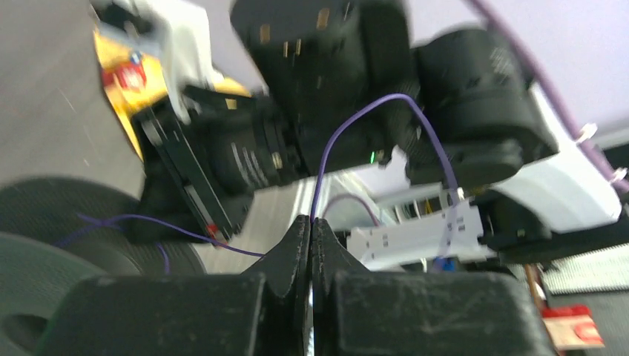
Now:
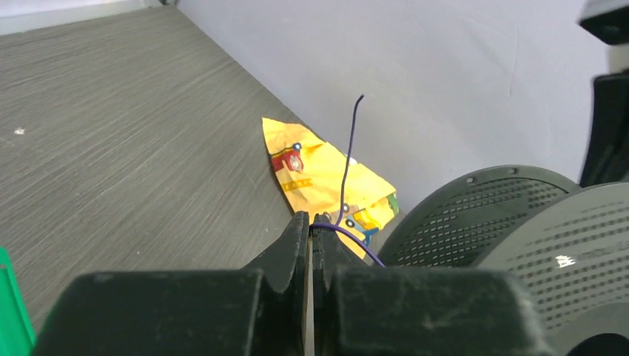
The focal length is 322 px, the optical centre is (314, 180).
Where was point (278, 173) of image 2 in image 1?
[107, 89]
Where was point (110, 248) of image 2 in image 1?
out of view
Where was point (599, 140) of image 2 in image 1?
moved
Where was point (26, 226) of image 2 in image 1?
out of view
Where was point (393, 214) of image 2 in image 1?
hidden
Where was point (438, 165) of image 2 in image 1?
hidden
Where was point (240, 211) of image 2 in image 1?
[45, 141]
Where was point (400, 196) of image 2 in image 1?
hidden
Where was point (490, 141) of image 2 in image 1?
hidden
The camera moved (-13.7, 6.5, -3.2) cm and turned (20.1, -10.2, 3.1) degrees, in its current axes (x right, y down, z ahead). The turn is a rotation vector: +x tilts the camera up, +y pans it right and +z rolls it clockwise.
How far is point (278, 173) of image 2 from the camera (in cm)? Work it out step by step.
In image 1: (107, 89)
Lens distortion: small
With the camera's turn undone = (107, 89) rotated by (-20.1, 10.2, -3.1) degrees = (184, 216)
Shift in x = 184 - 278 = -94 px
Pixels from centre = 184 - 314 = -130 px
Depth = (focal length * move right - pixels from centre * move ahead) / shift = (322 * (-13.7) - (-130) * (-3.2)) / (-94) = (-4411.4 - 416) / (-94) = -4827.4 / (-94) = 51.4 cm
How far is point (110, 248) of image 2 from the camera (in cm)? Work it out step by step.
In image 1: out of view, so can't triangulate
Depth by eye: about 30.3 cm
